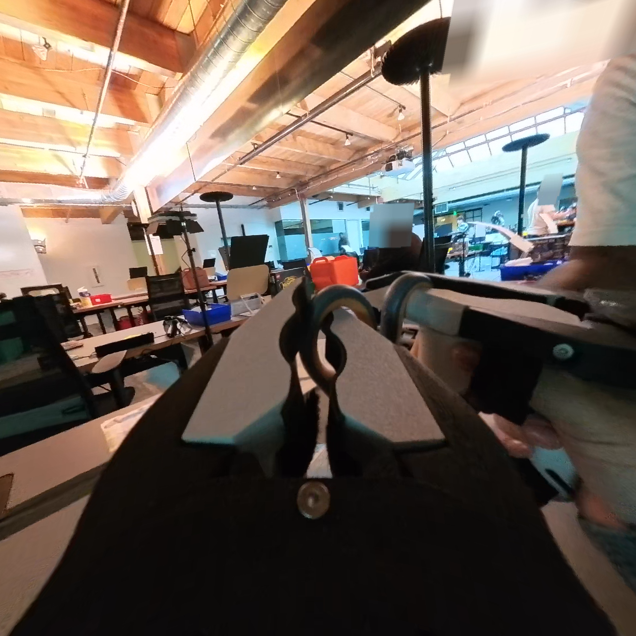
### What's the distance from my viewpoint to pixel (292,90)? (in feet)
8.8 feet

### distance camera pixel (492,307)
(in feet)
0.4 feet

### Work out how far pixel (229,449) is from the camera's viewpoint. (in feet)
0.2 feet

